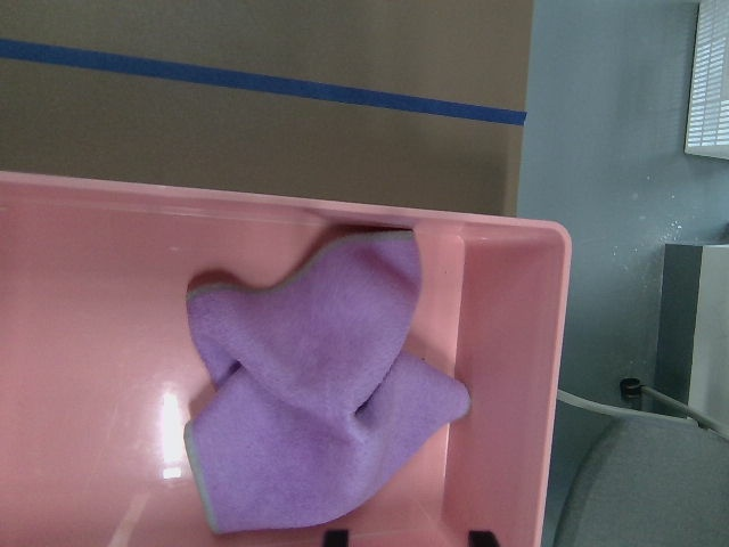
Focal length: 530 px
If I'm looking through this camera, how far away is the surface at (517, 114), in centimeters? 37.9 cm or so.
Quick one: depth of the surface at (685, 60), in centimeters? 125.8 cm or so.
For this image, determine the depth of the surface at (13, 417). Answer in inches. It's 12.0 in away.
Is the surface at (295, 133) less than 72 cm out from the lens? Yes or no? Yes.
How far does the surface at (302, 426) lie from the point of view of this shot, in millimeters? About 320 mm.
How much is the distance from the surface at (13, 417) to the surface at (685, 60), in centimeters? It comes to 148.3 cm.
